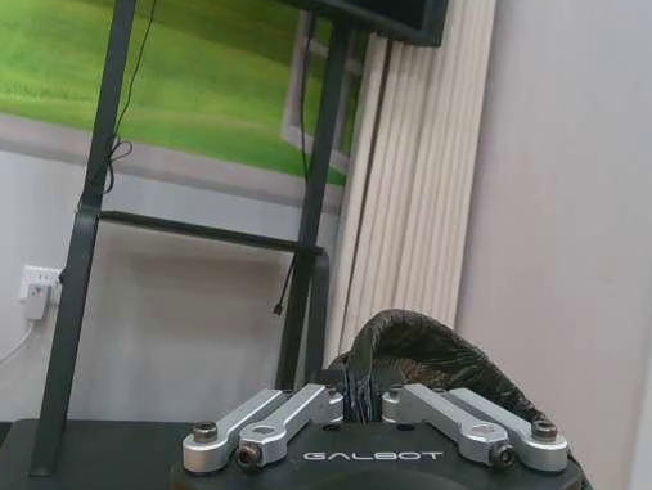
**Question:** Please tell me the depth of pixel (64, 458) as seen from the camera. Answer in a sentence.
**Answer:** Pixel (64, 458) has a depth from the camera of 99.7 centimetres.

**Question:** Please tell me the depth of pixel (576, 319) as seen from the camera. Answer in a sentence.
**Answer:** Pixel (576, 319) has a depth from the camera of 109.8 centimetres.

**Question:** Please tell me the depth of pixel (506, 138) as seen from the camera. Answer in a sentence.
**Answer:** Pixel (506, 138) has a depth from the camera of 141.1 centimetres.

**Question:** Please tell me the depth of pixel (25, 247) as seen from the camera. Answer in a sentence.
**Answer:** Pixel (25, 247) has a depth from the camera of 120.2 centimetres.

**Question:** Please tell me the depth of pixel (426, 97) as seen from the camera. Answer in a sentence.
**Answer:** Pixel (426, 97) has a depth from the camera of 141.3 centimetres.

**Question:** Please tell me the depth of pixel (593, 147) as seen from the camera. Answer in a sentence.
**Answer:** Pixel (593, 147) has a depth from the camera of 113.3 centimetres.

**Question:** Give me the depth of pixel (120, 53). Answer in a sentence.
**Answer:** The camera sees pixel (120, 53) at a depth of 113.6 centimetres.

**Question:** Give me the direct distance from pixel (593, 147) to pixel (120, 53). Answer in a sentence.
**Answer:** The real-world distance between pixel (593, 147) and pixel (120, 53) is approximately 107.3 centimetres.

